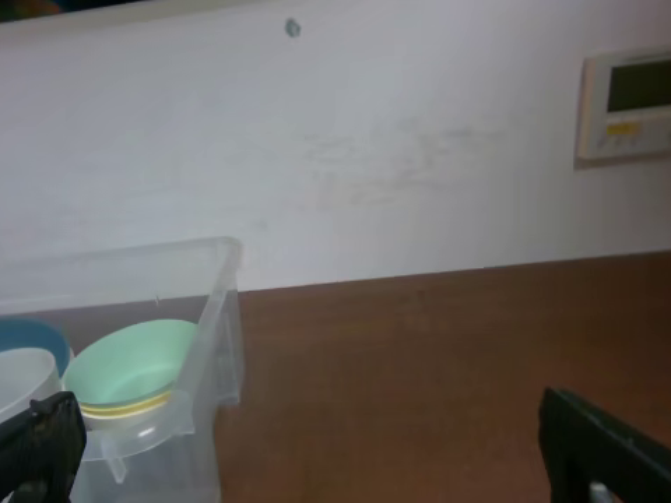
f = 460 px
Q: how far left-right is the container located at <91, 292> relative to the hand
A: Left: 0.218 m
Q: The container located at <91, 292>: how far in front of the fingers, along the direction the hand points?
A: 0.332 m
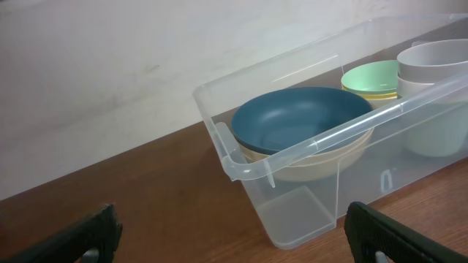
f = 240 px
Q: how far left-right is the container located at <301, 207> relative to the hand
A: Right: 0.085 m
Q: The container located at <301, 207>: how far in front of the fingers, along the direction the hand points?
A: 0.157 m
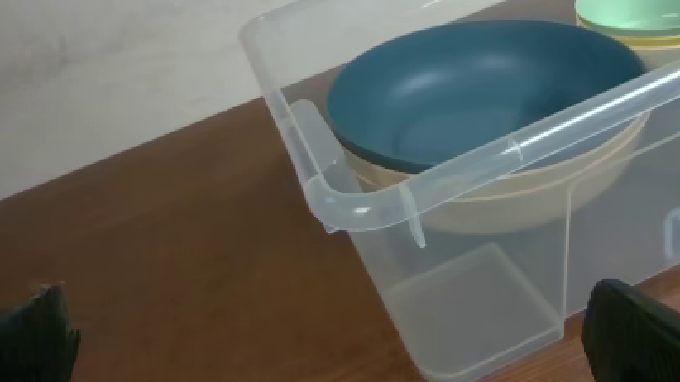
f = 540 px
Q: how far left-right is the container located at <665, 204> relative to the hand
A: Right: 0.152 m
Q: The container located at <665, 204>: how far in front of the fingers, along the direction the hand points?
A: 0.132 m
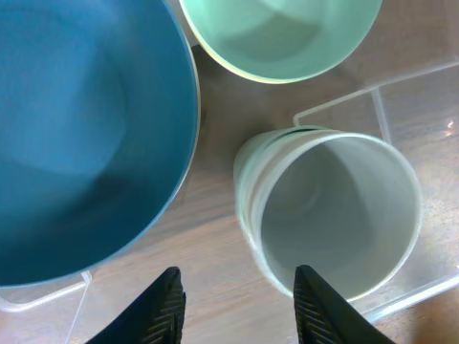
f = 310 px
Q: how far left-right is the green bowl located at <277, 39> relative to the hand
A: Right: 0.026 m
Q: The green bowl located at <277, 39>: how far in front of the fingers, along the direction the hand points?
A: 0.168 m
